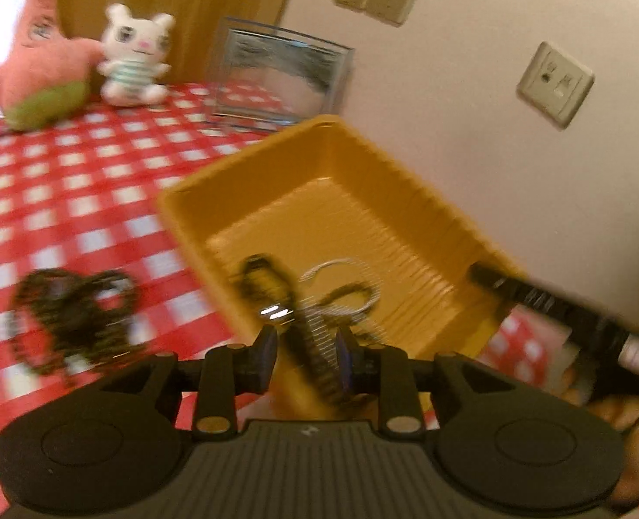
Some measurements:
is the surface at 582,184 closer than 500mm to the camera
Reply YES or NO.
YES
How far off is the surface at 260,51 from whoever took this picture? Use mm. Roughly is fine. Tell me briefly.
Looks like 422mm.
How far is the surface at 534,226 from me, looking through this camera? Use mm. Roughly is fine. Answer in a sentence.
That's 376mm.
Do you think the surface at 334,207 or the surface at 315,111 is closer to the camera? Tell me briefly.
The surface at 334,207, I think.
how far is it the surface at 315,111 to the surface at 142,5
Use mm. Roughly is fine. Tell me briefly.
Around 387mm.
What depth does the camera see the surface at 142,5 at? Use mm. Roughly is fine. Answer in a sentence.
Its depth is about 377mm.
